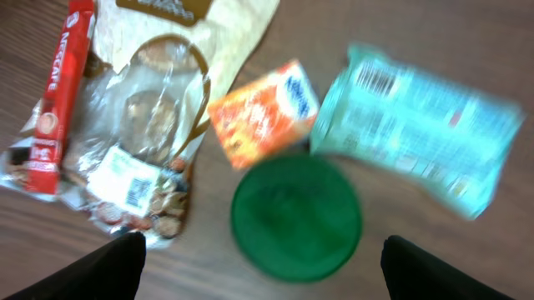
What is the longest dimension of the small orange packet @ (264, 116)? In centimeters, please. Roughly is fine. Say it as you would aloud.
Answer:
eight centimetres
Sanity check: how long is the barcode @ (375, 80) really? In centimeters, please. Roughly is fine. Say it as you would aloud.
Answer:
two centimetres
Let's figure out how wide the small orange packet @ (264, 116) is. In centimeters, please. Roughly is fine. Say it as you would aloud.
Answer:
five centimetres
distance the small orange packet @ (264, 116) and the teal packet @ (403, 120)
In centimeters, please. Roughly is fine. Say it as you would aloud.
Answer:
nine centimetres
